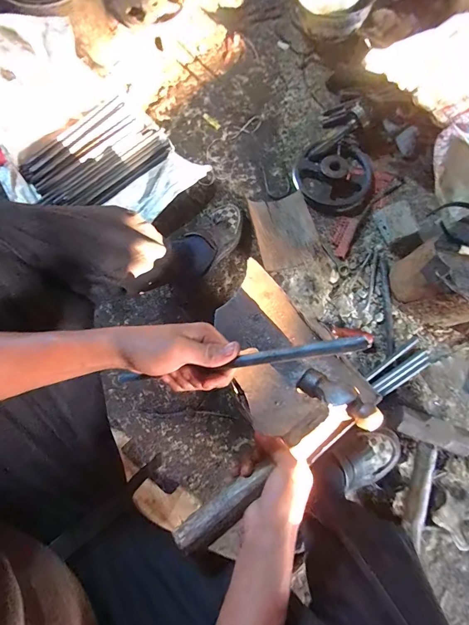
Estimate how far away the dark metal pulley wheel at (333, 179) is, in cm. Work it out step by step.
Opposite edges: (293, 179), (374, 179)
Real size across the line of sight ≈ 20.7 cm
Size in the image = 374 − 293 = 81 px
Focal length ≈ 320 px
Depth = focal length × real size / size in the image = 320 × 20.7 / 81 = 81.8 cm
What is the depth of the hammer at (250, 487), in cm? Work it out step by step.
Opposite edges: (174, 538), (368, 401)
Real size across the line of sight ≈ 29.5 cm
Size in the image = √((368 − 174)² + (538 − 401)²) = 237 px
Depth = focal length × real size / size in the image = 320 × 29.5 / 237 = 39.8 cm
